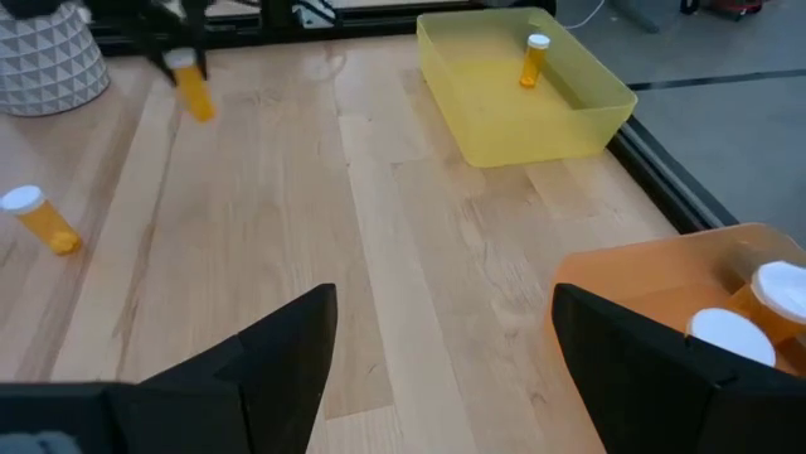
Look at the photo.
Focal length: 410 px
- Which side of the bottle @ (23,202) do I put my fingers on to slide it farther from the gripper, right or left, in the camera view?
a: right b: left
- a
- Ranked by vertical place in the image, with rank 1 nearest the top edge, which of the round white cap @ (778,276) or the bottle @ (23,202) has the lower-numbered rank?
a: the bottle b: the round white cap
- a
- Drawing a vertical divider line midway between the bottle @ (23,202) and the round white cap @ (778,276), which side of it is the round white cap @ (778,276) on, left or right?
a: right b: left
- a
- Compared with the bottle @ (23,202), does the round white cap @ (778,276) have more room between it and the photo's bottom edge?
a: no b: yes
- a
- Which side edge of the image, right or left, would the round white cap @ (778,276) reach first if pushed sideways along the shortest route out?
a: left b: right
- b
